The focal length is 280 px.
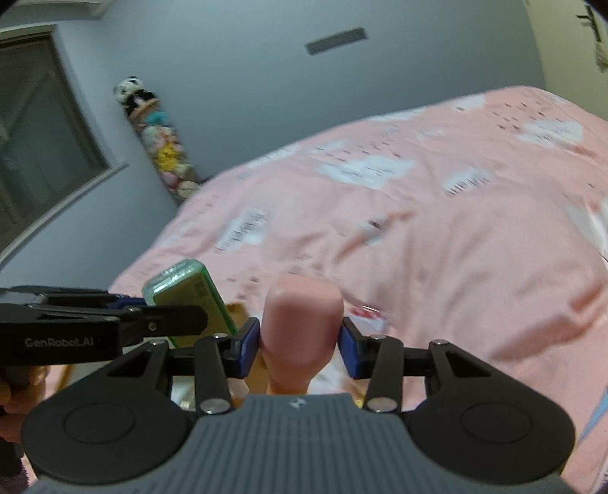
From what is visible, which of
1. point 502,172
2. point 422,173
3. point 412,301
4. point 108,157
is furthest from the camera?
point 108,157

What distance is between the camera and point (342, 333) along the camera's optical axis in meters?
0.125

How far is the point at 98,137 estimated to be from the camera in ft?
4.953

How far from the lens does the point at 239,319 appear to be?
0.293 m

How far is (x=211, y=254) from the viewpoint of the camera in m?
0.666

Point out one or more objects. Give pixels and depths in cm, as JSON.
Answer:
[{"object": "box", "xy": [239, 312], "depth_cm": 29.6}, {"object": "pink container", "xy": [302, 327], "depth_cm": 12.5}, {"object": "green bottle", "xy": [190, 291], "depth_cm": 17.3}]

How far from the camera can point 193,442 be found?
42 millimetres

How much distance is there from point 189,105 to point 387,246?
83.03 inches

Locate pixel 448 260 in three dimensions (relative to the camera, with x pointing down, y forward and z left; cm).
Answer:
(0.5, 25.8, -14.6)

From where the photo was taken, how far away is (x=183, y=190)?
6.856 ft

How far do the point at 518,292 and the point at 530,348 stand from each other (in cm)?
4.8

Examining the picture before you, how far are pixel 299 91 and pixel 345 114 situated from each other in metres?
0.362

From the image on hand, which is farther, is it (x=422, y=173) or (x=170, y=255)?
(x=170, y=255)

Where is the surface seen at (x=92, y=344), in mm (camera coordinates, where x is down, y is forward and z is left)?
(41, 101, 97)

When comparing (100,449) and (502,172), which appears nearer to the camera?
(100,449)

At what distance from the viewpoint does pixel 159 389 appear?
0.204 ft

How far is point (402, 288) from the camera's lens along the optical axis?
30.5 cm

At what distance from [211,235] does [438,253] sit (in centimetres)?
55.8
